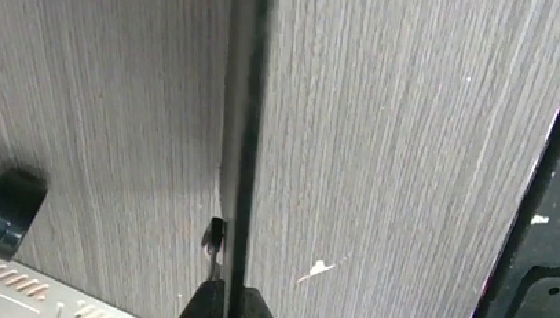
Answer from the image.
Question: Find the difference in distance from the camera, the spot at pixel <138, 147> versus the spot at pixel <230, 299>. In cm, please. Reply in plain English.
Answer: The spot at pixel <138, 147> is more remote from the camera than the spot at pixel <230, 299> by 16.4 cm.

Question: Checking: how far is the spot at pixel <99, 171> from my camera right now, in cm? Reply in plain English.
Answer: The spot at pixel <99, 171> sits 29.4 cm from the camera.

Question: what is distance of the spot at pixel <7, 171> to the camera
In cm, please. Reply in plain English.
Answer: The scene depth at the spot at pixel <7, 171> is 27.9 cm.

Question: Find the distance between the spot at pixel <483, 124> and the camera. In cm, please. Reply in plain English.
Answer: From the lens, the spot at pixel <483, 124> is about 29.3 cm away.

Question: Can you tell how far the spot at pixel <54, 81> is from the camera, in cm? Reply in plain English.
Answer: The z-distance from the camera to the spot at pixel <54, 81> is 26.7 cm.

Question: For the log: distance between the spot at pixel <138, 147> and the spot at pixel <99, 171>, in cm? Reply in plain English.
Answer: The distance from the spot at pixel <138, 147> to the spot at pixel <99, 171> is 2.5 cm.

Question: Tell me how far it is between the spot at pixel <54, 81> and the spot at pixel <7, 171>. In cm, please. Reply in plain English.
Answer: The segment joining the spot at pixel <54, 81> and the spot at pixel <7, 171> has a length of 5.2 cm.

